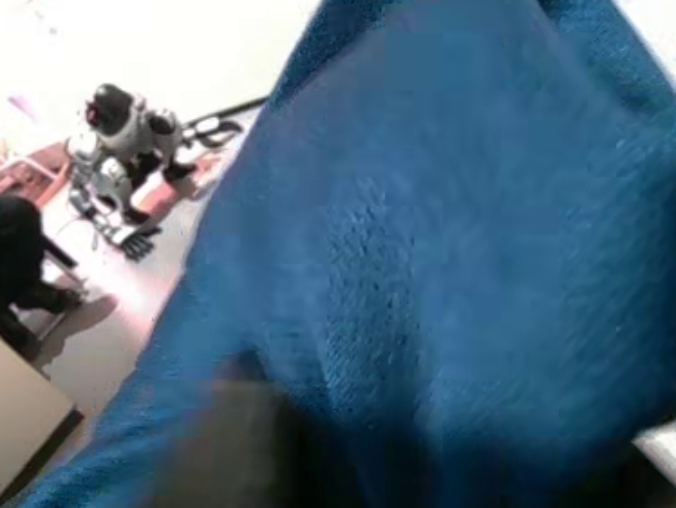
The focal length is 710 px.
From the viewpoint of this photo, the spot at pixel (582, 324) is eight centimetres away.
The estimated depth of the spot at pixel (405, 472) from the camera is nine centimetres.
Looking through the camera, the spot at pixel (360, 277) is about nine centimetres away.
